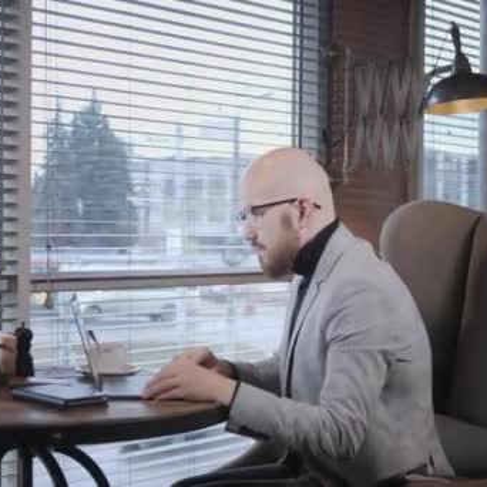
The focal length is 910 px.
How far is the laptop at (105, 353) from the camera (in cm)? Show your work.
Edges: (69, 305), (143, 389)
True size ≈ 29.0 cm
Apparent size = √((143 - 69)² + (389 - 305)²) = 112 px
Distance from the camera = focal length · true size / apparent size = 910 · 29.0 / 112 = 235.6 cm
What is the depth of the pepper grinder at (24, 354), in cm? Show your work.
Edges: (22, 323), (25, 378)
True size ≈ 15.1 cm
Apparent size = √((25 - 22)² + (378 - 323)²) = 55 px
Distance from the camera = focal length · true size / apparent size = 910 · 15.1 / 55 = 249.8 cm
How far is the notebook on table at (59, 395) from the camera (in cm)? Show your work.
Edges: (12, 395), (107, 396)
True size ≈ 21.2 cm
Apparent size = √((107 - 12)² + (396 - 395)²) = 95 px
Distance from the camera = focal length · true size / apparent size = 910 · 21.2 / 95 = 203.1 cm
